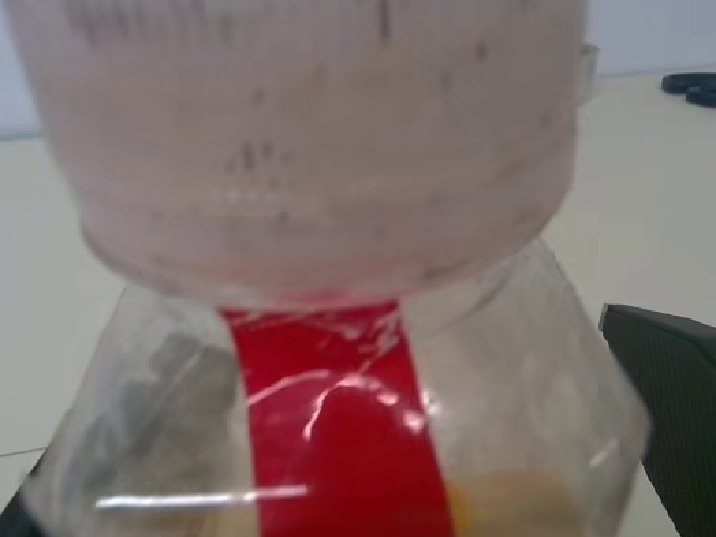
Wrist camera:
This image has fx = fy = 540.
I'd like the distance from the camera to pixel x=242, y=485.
62 mm

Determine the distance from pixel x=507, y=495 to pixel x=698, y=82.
577 mm

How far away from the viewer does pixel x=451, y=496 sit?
67 mm

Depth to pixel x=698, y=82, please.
510 mm

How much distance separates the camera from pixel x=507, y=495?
74 mm

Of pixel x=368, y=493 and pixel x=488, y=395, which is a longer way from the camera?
pixel x=488, y=395

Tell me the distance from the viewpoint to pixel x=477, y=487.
72 mm

